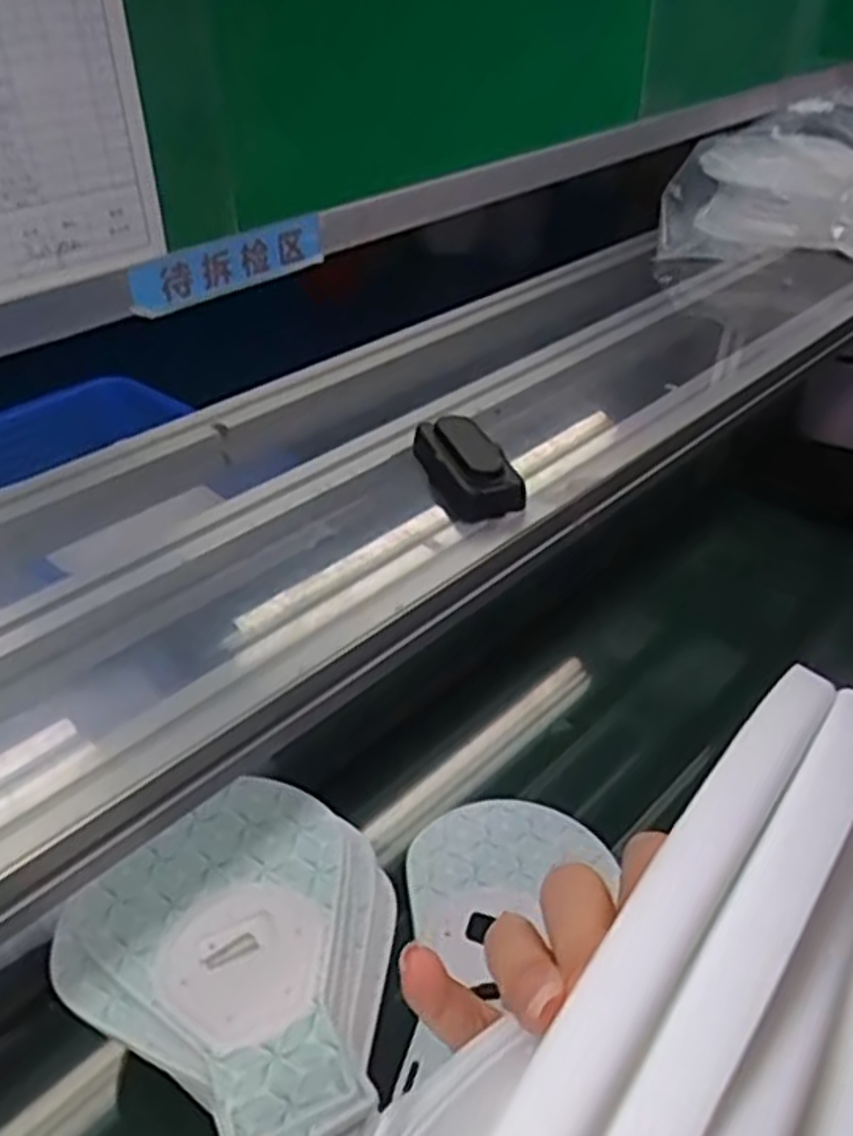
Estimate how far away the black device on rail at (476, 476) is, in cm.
62.0
